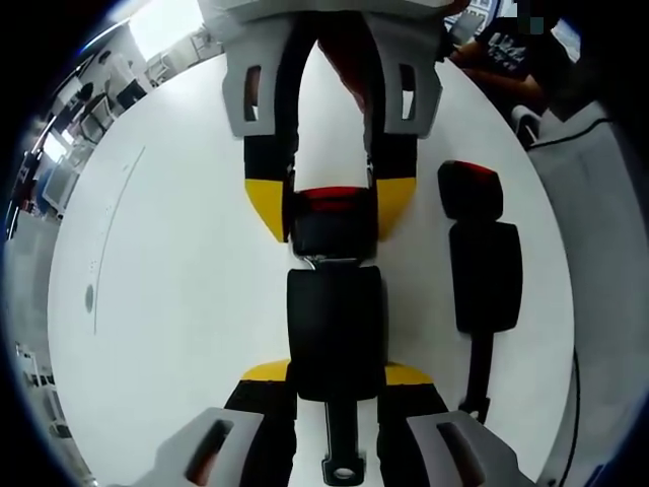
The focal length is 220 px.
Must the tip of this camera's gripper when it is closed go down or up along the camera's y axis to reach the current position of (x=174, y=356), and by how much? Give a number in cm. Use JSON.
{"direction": "down", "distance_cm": 2.0}

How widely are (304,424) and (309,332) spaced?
0.074 meters

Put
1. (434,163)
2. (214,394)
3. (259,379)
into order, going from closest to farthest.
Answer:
(259,379), (214,394), (434,163)

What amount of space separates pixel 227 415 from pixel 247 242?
121 millimetres

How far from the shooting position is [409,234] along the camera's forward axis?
0.146 metres

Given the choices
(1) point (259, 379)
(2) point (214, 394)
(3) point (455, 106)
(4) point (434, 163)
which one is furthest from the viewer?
(3) point (455, 106)

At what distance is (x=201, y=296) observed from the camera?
0.139 m

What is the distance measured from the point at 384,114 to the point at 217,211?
0.148 m

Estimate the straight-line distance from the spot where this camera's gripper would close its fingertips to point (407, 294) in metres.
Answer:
0.059

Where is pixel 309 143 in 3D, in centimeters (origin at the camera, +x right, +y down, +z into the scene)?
(-2.3, -10.6, 17.5)

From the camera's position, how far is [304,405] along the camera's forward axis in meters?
0.116

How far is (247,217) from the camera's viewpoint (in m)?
0.155

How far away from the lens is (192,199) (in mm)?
165

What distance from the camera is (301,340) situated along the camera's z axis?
0.340ft

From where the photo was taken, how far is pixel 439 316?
0.129m

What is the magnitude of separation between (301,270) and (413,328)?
0.080 m

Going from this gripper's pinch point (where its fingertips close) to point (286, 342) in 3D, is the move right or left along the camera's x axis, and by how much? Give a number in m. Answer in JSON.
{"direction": "left", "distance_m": 0.035}

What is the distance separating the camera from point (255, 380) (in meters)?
0.075

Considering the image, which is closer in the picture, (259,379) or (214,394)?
(259,379)

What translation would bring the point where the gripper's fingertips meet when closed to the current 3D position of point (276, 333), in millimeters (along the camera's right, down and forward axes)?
(-42, -11, 15)

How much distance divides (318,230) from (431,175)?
0.376ft

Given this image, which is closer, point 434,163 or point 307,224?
point 307,224

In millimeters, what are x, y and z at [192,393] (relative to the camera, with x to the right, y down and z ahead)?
(-113, 105, 118)

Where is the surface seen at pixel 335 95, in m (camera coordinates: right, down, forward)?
(0.000, -0.193, 0.199)

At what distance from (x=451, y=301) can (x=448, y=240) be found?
0.147 ft

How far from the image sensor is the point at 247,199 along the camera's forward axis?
0.160 meters

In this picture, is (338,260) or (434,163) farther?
(434,163)
